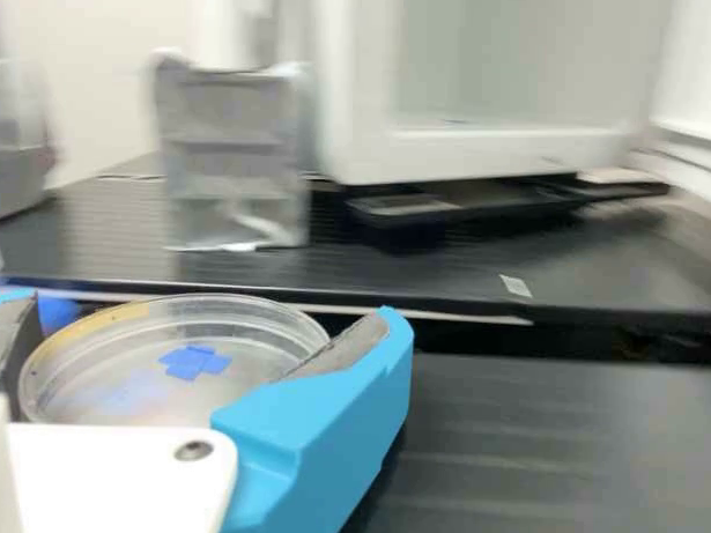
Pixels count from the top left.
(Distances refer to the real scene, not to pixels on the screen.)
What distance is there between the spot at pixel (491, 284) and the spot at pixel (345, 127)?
about 14.1 cm
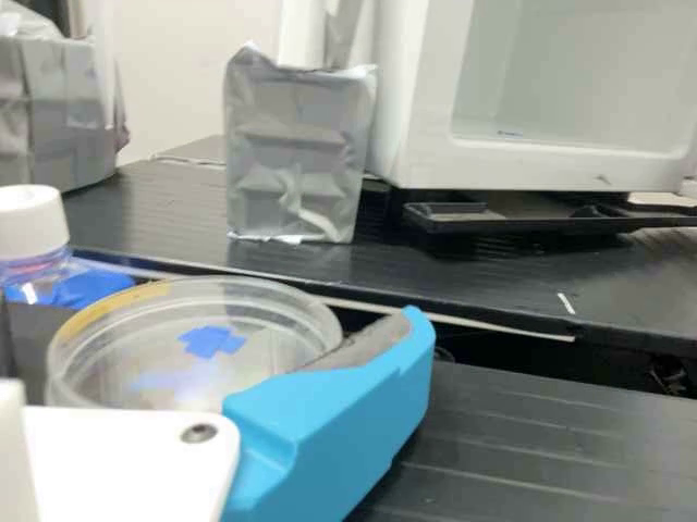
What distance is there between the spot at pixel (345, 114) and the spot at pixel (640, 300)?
about 21.6 cm
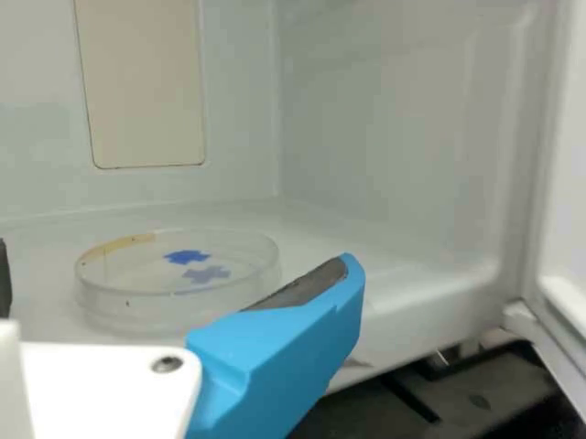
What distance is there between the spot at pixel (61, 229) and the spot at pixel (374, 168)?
about 25.9 cm
